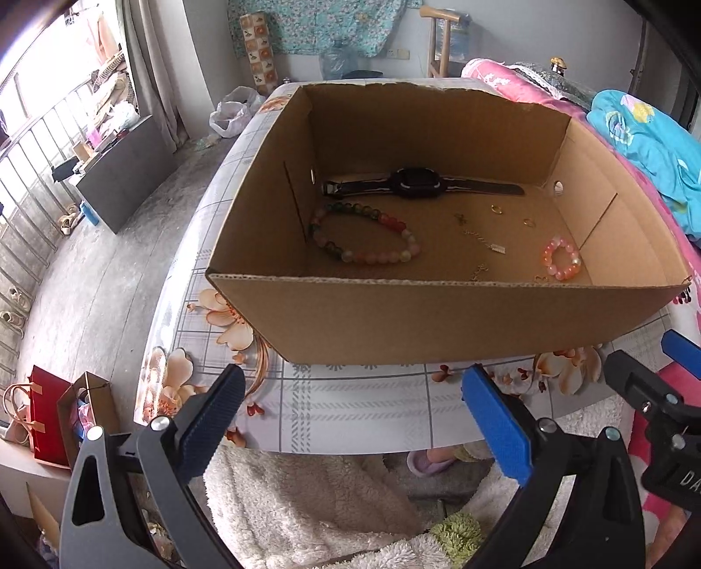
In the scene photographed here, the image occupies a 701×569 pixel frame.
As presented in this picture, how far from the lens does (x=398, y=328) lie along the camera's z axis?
0.117 meters

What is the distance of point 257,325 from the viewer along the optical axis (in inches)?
4.92

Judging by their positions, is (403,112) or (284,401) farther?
(403,112)

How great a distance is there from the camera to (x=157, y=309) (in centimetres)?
21.5

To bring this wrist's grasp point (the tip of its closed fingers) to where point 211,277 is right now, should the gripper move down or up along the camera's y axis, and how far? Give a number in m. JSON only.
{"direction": "up", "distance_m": 0.041}

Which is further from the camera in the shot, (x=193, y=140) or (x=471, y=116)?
(x=193, y=140)

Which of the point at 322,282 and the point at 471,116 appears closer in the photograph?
the point at 322,282

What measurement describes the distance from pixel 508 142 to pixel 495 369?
24.0cm

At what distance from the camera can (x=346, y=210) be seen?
0.250 meters

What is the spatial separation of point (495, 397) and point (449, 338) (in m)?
0.050

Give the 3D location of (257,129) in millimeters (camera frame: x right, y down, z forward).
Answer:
(-162, -286, 382)

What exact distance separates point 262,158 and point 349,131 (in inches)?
5.73

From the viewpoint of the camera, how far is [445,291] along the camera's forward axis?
3.34 inches

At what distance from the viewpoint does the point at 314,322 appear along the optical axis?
0.114m

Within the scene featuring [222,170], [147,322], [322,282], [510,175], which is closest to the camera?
[322,282]

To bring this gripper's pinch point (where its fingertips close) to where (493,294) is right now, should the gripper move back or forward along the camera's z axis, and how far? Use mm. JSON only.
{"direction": "back", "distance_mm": 45}

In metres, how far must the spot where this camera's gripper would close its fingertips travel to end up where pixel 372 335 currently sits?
0.019

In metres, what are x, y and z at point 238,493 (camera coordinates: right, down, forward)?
(-0.089, 0.156, 0.155)

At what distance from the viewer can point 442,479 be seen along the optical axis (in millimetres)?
504

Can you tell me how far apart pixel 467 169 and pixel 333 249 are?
0.187 metres

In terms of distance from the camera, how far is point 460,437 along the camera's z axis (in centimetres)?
15.2

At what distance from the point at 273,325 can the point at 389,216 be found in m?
0.162

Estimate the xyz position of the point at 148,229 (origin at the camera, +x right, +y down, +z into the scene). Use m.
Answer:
(-0.979, -0.320, 1.005)

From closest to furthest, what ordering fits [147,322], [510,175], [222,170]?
[510,175]
[222,170]
[147,322]

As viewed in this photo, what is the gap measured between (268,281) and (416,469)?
60.5cm

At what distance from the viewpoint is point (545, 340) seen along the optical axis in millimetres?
139

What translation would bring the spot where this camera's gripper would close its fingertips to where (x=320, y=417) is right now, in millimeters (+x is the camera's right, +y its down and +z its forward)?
(-20, 47, 36)
